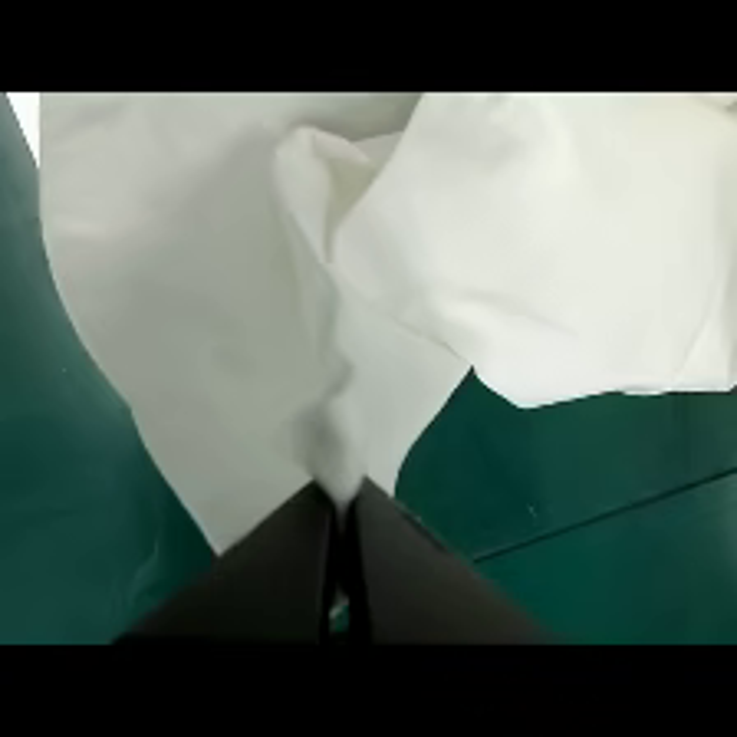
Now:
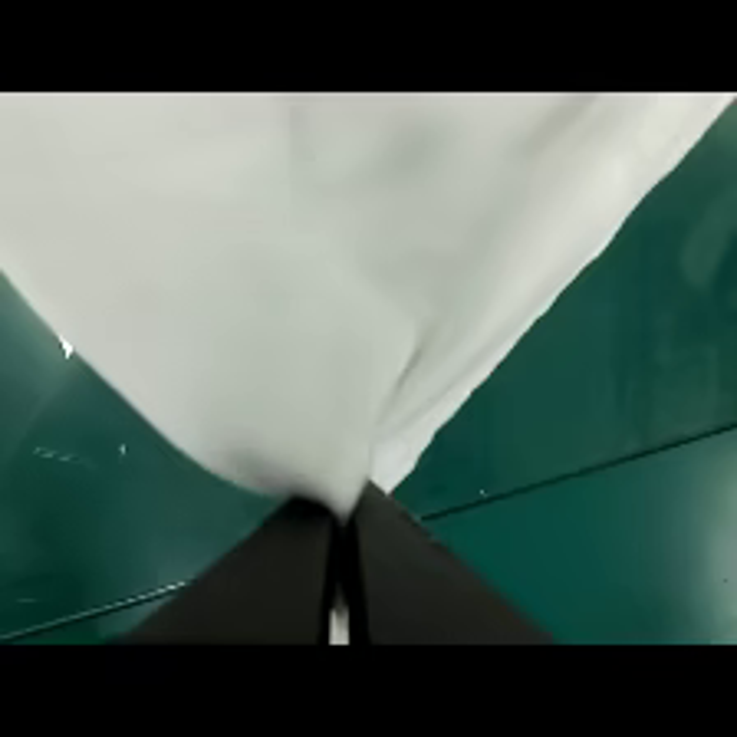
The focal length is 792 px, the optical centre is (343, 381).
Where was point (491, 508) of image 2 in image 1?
[555, 564]
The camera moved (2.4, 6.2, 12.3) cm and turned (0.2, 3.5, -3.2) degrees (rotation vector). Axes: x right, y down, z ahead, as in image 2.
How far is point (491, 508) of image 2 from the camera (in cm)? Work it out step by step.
Same point in image 1: (555, 564)
Lens distortion: small
With the camera's turn undone = (555, 564) rotated by (-0.2, -3.5, 3.2) degrees = (494, 574)
Shift in y = 574 - 508 = 66 px
Pixels from centre = 574 - 381 = 193 px
Depth = (focal length · move down - pixels from centre · move ahead) / shift = (792 · 6.2 - 193 · 12.3) / 66 = (4910.4 - 2373.9) / 66 = 2536.5 / 66 = 38.4 cm
